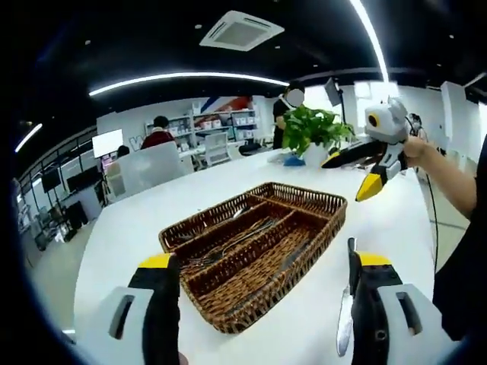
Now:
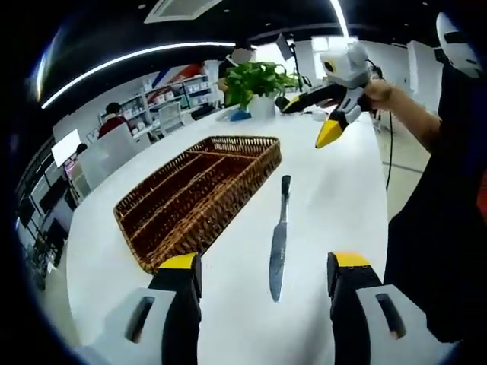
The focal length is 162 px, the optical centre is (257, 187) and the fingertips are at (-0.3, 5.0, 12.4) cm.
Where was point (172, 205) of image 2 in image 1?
[238, 254]
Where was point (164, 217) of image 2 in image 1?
[228, 263]
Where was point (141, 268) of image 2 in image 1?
[202, 316]
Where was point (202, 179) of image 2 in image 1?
[272, 232]
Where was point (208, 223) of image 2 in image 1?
[284, 283]
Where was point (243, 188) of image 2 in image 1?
[316, 248]
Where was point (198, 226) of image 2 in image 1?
[275, 285]
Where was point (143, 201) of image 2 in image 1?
[199, 238]
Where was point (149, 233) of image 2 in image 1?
[207, 277]
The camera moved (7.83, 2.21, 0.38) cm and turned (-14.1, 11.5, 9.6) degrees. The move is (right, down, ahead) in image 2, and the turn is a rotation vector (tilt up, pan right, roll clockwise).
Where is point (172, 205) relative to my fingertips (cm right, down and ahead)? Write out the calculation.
Match in image 1: (238, 254)
Lens distortion: too large to triangulate
Depth by eye ≈ 24.1 cm
Right of the camera ≈ -14.2 cm
Down from the camera ≈ 3.0 cm
From the fingertips = (right, down, depth) − fingertips = (-14.2, 3.0, 24.1) − (-0.3, 5.0, 12.4) = (-13.9, -2.0, 11.7) cm
Would closing now pinch that exact spot? no
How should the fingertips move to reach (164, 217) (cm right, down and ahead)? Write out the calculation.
Match in image 1: (228, 263)
Lens distortion: too large to triangulate
Depth by eye ≈ 23.0 cm
Right of the camera ≈ -15.2 cm
Down from the camera ≈ 4.9 cm
From the fingertips = (right, down, depth) − fingertips = (-15.2, 4.9, 23.0) − (-0.3, 5.0, 12.4) = (-14.9, -0.1, 10.6) cm
Would closing now pinch that exact spot? no
